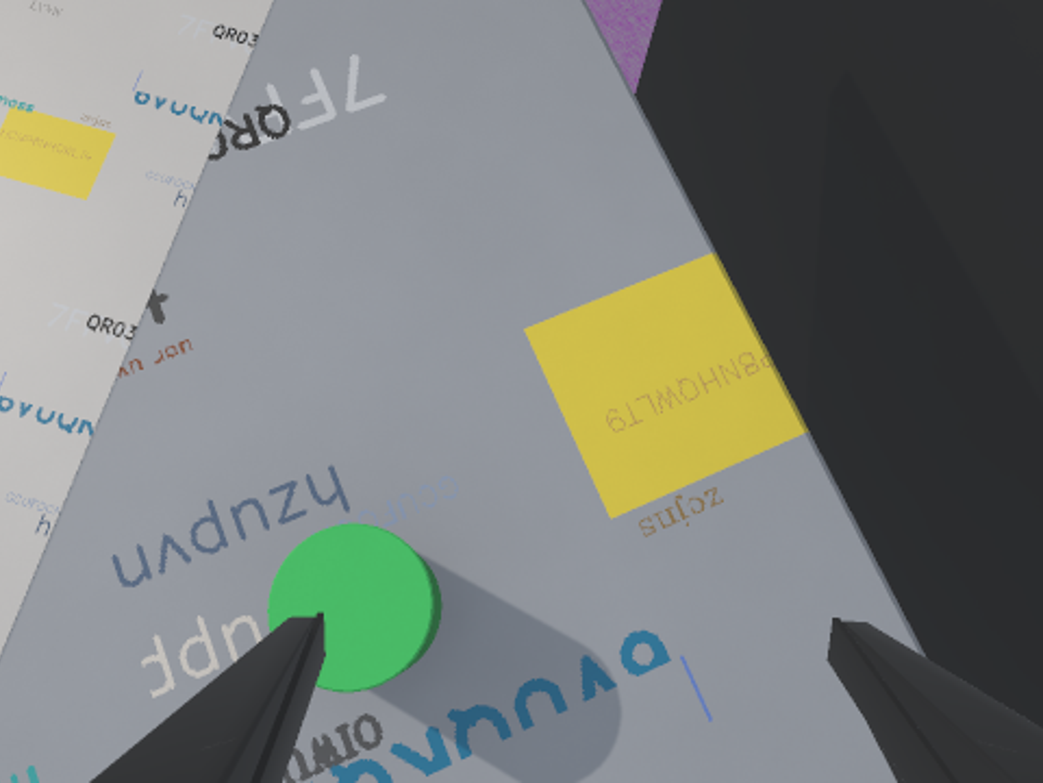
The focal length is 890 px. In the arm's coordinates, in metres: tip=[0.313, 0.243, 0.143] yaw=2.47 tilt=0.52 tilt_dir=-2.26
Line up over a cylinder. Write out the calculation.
Cylinder: at (359, 603)
Where the gripper would land: (539, 628)
Gap right in the picture ~ -0.036 m
Gap up in the picture ~ 0.005 m
Picture right, in the arm's axes = (cos(yaw), sin(yaw)) = (cos(2.47), sin(2.47)) = (-0.783, 0.622)
Picture up, in the arm's axes = (-sin(yaw), cos(yaw)) = (-0.622, -0.783)
Move = gap right * picture right + gap up * picture up = -0.036 * (-0.783, 0.622) + 0.005 * (-0.622, -0.783) = (0.025, -0.026) m
Target = tip + move = (0.313, 0.243) + (0.025, -0.026) = (0.338, 0.217) m
Distance to move = sqrt(0.025**2 + (-0.026)**2) = 0.036 m
Lined up already (within 0.02 m)? 0.036 >= 0.02, so no
